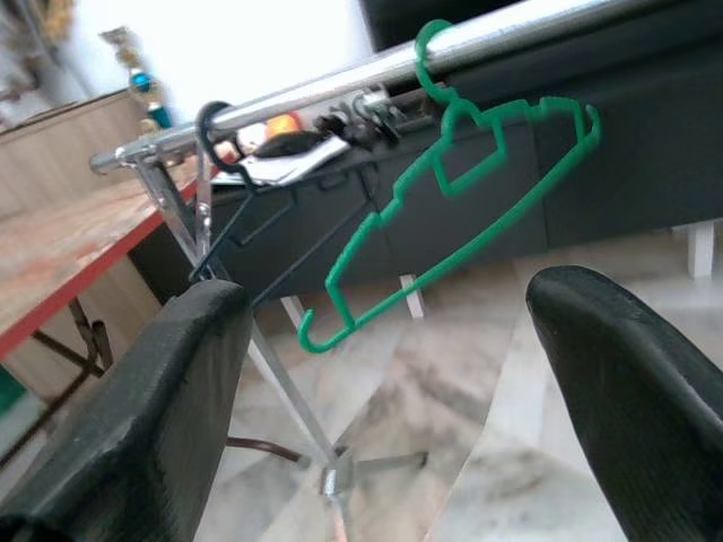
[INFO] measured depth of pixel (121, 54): 140.2 centimetres
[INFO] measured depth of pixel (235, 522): 102.2 centimetres
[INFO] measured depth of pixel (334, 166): 108.6 centimetres
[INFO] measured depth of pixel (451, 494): 92.5 centimetres
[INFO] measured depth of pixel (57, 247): 69.8 centimetres
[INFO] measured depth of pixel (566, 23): 28.9 centimetres
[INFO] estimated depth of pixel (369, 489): 98.9 centimetres
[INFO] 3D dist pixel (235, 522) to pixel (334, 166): 83.2 centimetres
